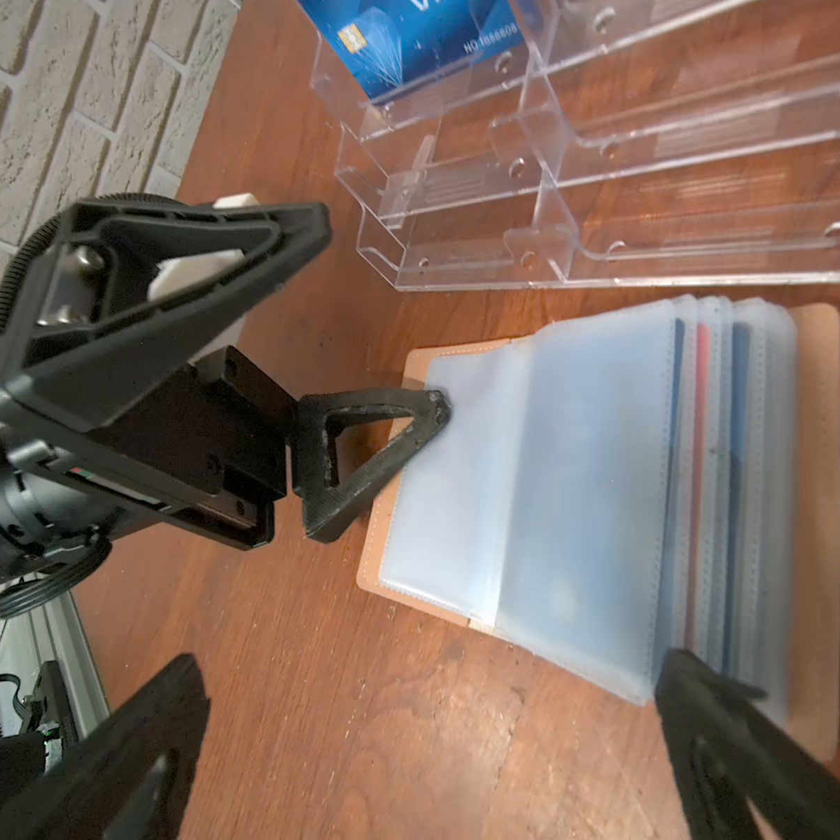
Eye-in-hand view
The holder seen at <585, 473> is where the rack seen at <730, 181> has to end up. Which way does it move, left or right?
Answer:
Left
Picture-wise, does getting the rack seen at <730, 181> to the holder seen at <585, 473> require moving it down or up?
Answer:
Down
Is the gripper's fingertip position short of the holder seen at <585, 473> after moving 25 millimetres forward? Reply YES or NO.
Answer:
YES
